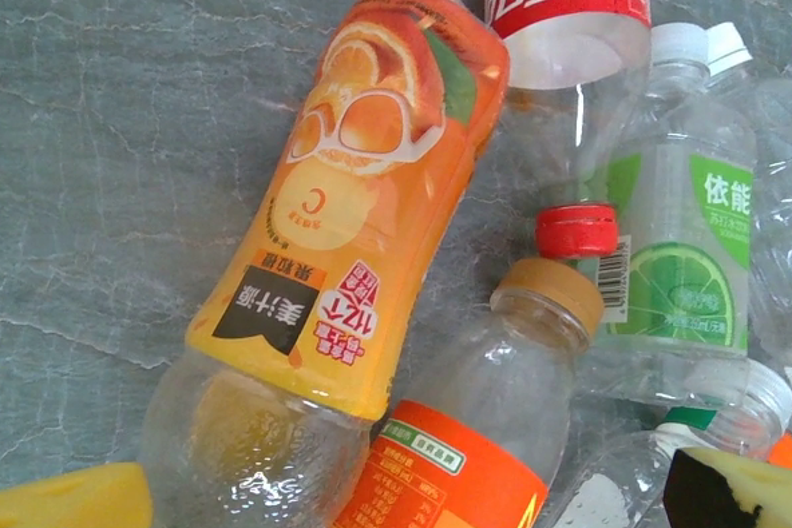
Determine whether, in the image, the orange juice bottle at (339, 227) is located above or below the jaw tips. Above
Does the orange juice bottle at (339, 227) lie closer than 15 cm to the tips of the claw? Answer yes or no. Yes
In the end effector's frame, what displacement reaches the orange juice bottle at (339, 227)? Left by 1.8 cm, up by 2.4 cm, forward by 6.2 cm
